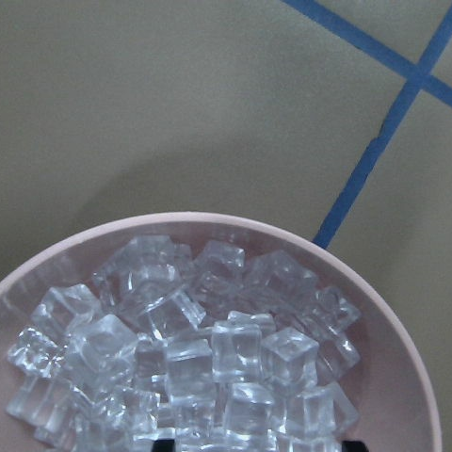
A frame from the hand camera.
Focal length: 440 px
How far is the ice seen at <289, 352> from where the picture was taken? 199 mm
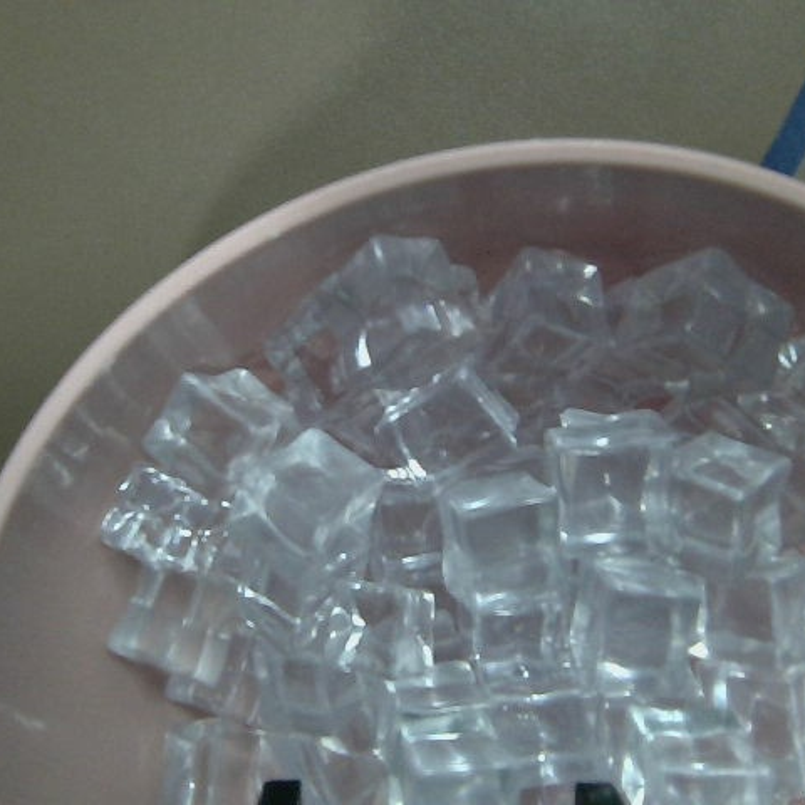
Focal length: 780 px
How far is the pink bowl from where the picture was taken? 156 mm
